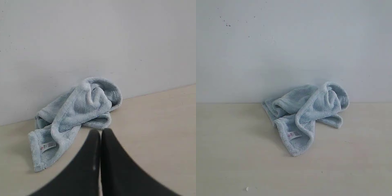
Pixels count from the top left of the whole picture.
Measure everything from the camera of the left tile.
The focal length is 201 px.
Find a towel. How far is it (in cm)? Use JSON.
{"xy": [76, 112], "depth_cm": 61.2}
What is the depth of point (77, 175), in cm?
7.0
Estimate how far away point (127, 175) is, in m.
0.071
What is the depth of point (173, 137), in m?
0.455
